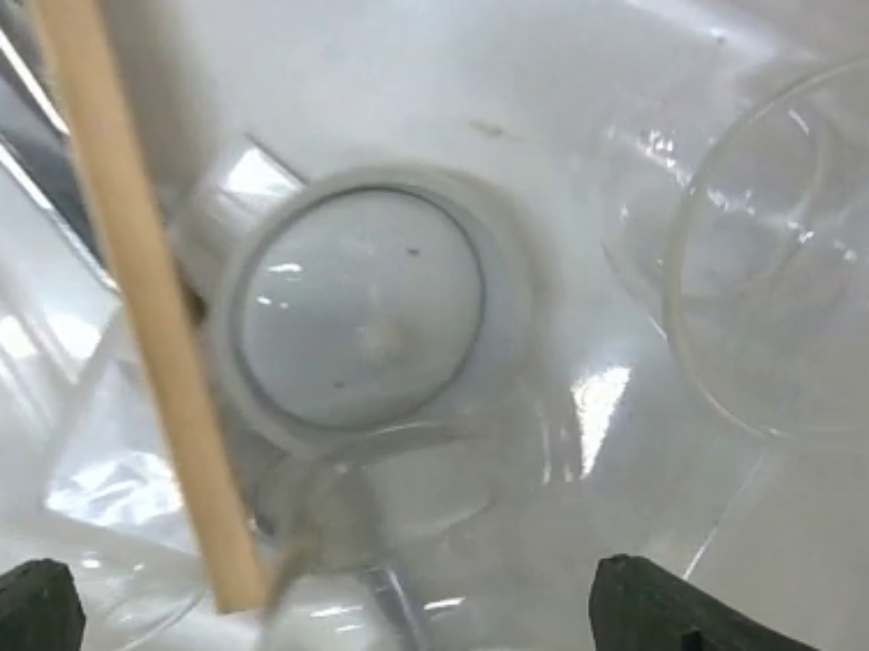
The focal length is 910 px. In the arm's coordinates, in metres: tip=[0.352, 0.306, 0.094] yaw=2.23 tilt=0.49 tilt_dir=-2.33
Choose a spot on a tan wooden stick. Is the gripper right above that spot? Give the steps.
Tan wooden stick: at (79, 54)
Going straight down, the gripper lands at: (364, 451)
Offset right in the image ≈ -0.053 m
Offset up in the image ≈ 0.080 m
Image right, in the arm's axes = (cos(yaw), sin(yaw)) = (cos(2.23), sin(2.23)) = (-0.612, 0.790)
Image up, in the arm's axes = (-sin(yaw), cos(yaw)) = (-0.790, -0.612)
Move = offset right × image right + offset up × image up = -0.053 × (-0.612, 0.790) + 0.080 × (-0.790, -0.612) = (-0.031, -0.091) m
Target = tip + move = (0.352, 0.306) + (-0.031, -0.091) = (0.321, 0.215) m
Distance to move = √((-0.031)² + (-0.091)²) = 0.096 m
Lined up (within 0.02 m)? 0.096 ≥ 0.02, so no
